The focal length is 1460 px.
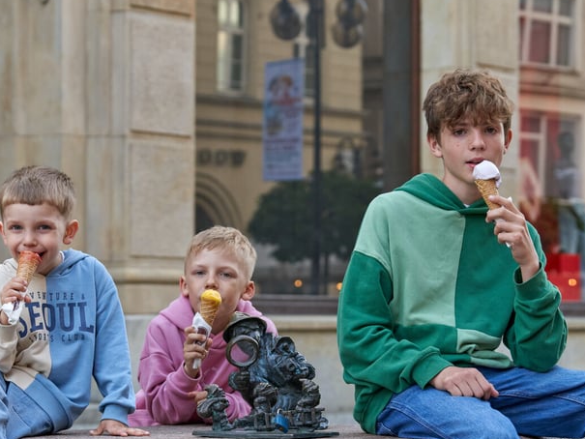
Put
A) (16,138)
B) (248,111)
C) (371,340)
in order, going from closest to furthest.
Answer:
(371,340) → (16,138) → (248,111)

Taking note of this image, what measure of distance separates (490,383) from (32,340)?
4.16ft

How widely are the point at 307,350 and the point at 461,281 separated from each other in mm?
5224

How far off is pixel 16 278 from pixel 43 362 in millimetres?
403

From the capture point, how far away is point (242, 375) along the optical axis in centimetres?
396

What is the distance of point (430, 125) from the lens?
4203 millimetres

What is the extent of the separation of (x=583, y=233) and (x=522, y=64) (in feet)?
5.40

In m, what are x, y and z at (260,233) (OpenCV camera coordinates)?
(-0.22, 0.09, 9.88)

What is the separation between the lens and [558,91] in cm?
1202

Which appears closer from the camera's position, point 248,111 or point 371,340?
point 371,340

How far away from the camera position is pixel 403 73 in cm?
1049

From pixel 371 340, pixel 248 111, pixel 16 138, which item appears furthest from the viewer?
pixel 248 111

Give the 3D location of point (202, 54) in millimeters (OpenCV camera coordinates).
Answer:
(-573, -1051, 9337)

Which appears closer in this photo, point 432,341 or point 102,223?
point 432,341

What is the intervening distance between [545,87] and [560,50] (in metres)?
0.38

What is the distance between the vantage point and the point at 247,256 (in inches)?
180

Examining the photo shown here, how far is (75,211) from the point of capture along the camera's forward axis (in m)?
8.30

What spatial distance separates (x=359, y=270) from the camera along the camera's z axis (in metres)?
4.08

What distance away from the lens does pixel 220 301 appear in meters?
4.11

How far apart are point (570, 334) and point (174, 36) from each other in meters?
4.01

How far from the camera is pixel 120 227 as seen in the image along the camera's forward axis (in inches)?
331

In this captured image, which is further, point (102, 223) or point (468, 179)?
point (102, 223)

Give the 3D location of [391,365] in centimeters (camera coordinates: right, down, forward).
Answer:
(27, 39, 397)
